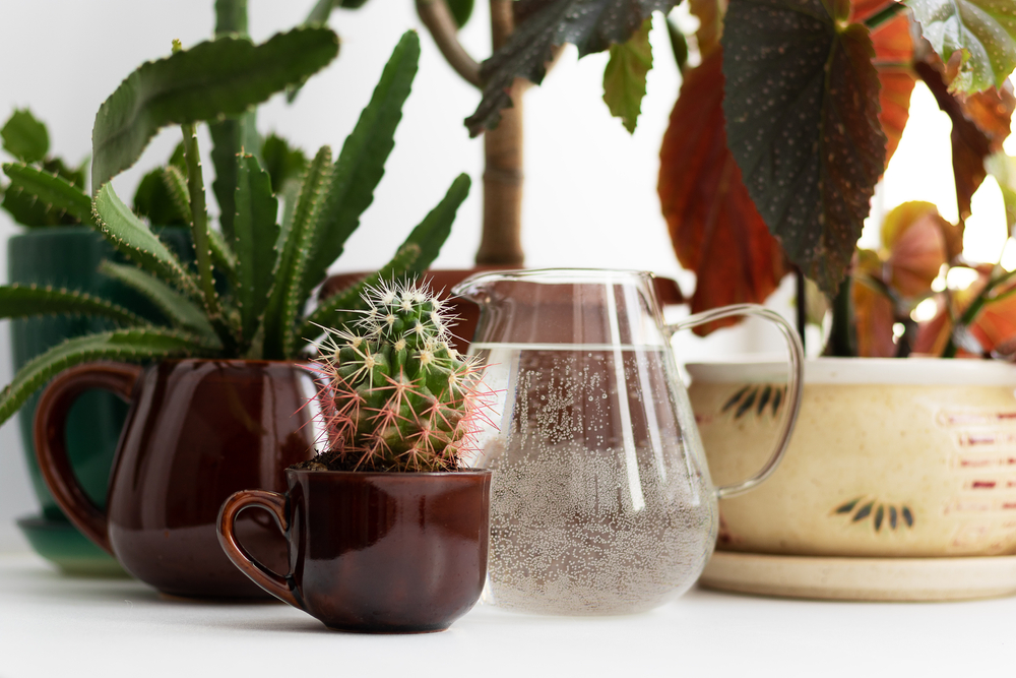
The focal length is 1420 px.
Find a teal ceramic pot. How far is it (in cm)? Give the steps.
Pixel: (92, 409)
Edges: (68, 567), (74, 226)
Size in the image = √((74 - 68)² + (567 - 226)²) = 341 px
True size ≈ 16.8 cm
Distance from the camera = focal length × true size / size in the image = 1420 × 16.8 / 341 = 70.0 cm
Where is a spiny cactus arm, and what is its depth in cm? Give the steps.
Pixel: (362, 161)
Edges: (305, 297), (415, 33)
Size in the image = √((415 - 305)² + (297 - 33)²) = 286 px
True size ≈ 12.9 cm
Distance from the camera = focal length × true size / size in the image = 1420 × 12.9 / 286 = 64.0 cm
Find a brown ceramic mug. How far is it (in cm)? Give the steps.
Pixel: (182, 463)
Edges: (68, 515), (314, 389)
Size in the image = √((314 - 68)² + (515 - 389)²) = 276 px
True size ≈ 11.6 cm
Distance from the camera = focal length × true size / size in the image = 1420 × 11.6 / 276 = 59.7 cm
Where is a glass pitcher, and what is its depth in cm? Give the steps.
Pixel: (596, 443)
Edges: (575, 269), (615, 611)
Size in the image = √((615 - 575)² + (611 - 269)²) = 344 px
True size ≈ 13.9 cm
Distance from the camera = focal length × true size / size in the image = 1420 × 13.9 / 344 = 57.4 cm
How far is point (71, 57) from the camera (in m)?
0.82
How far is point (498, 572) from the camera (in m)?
0.57
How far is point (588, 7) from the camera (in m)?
0.62
